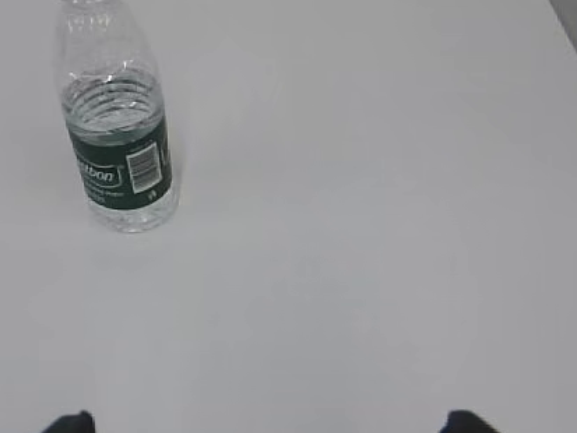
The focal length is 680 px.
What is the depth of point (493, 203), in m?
0.469
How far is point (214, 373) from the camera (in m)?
0.388
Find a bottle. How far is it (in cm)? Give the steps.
Position in the image: (105, 66)
Opposite edges: (63, 114), (162, 94)
Size in pixels = √((162 − 63)² + (114 − 94)²) = 101 px
Physical size ≈ 5.6 cm
Distance from the camera = focal length × physical size / size in pixels = 680 × 5.6 / 101 = 37.7 cm
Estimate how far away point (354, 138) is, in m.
0.512
